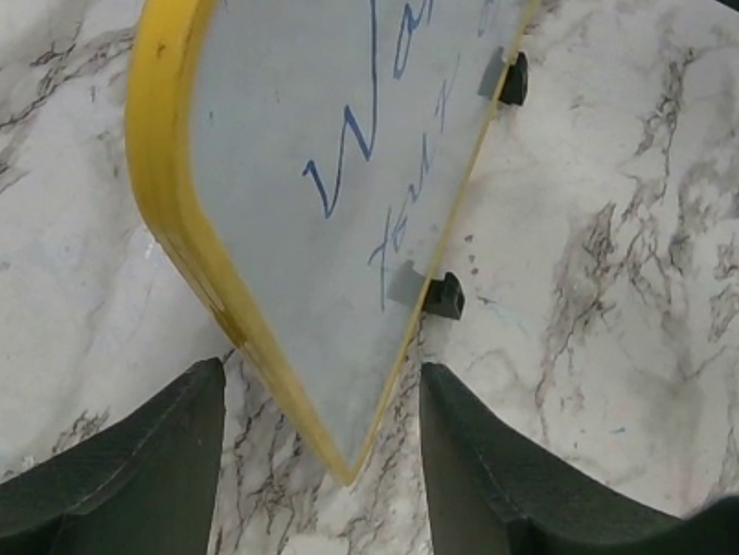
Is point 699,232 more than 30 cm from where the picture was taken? Yes.
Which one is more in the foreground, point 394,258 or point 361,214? Point 361,214.
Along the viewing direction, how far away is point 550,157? About 43.1 cm.
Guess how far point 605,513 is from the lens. About 7.3 cm.
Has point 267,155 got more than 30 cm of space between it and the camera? No.
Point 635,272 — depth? About 42.7 cm.
